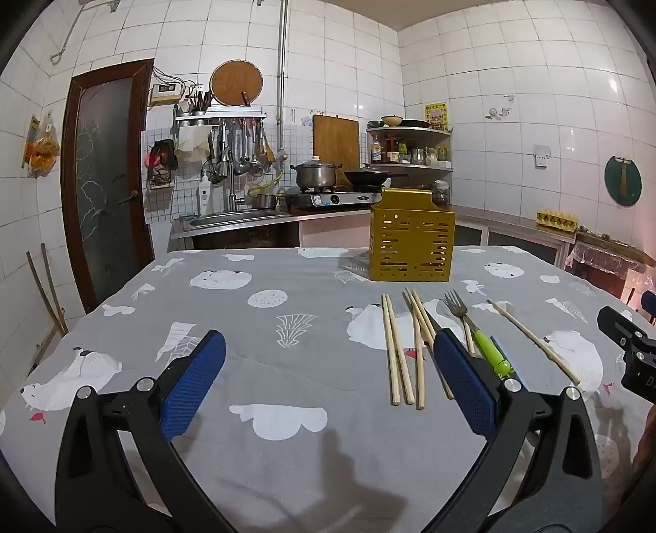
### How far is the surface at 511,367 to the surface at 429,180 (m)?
~2.245 metres

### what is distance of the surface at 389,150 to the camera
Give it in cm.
~200.2 centimetres

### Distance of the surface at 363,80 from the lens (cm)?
~185.9 centimetres

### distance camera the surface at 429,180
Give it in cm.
~213.2 centimetres

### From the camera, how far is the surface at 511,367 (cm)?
~19.7 centimetres

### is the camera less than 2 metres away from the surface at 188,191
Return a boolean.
true

